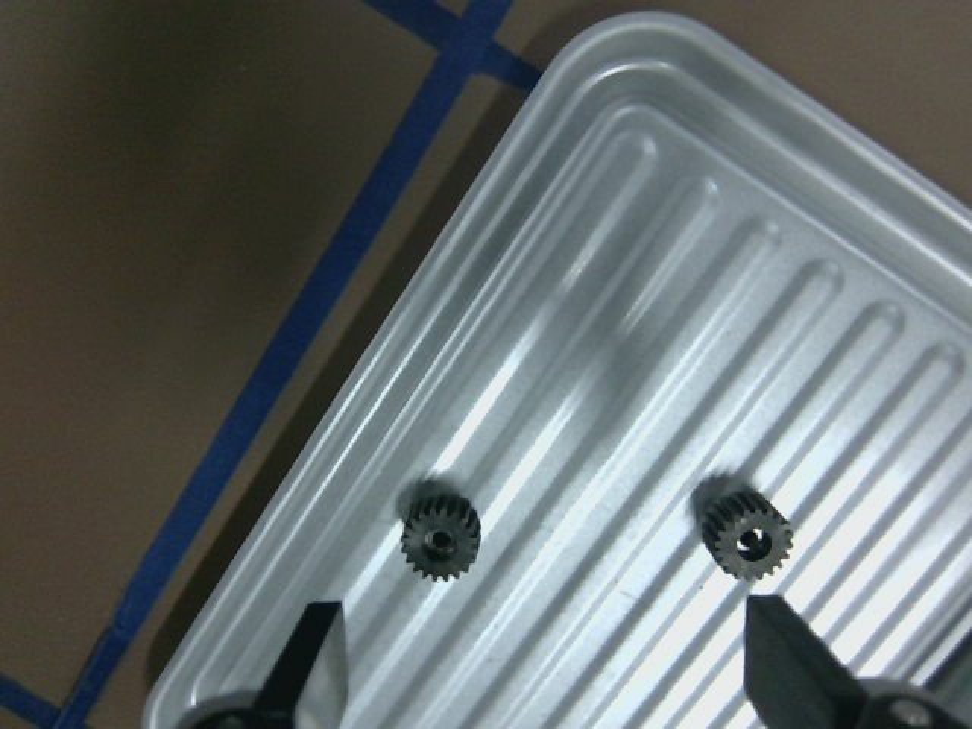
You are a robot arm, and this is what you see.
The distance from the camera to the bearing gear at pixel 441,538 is 7.7 inches.
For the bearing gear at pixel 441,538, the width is 0.8 inches.
